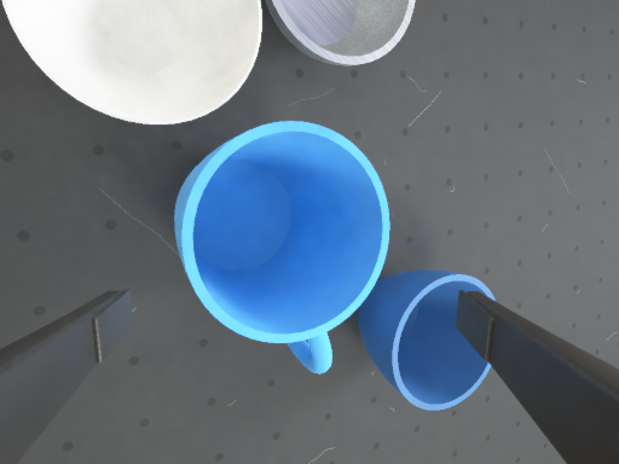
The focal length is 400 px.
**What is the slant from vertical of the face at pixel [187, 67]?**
43 deg

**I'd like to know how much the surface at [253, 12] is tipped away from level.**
70 deg

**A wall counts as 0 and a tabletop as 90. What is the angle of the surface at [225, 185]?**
90 deg

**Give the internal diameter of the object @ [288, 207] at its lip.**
8.3 cm

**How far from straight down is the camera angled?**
26 deg

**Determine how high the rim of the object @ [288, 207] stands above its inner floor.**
9.0 cm

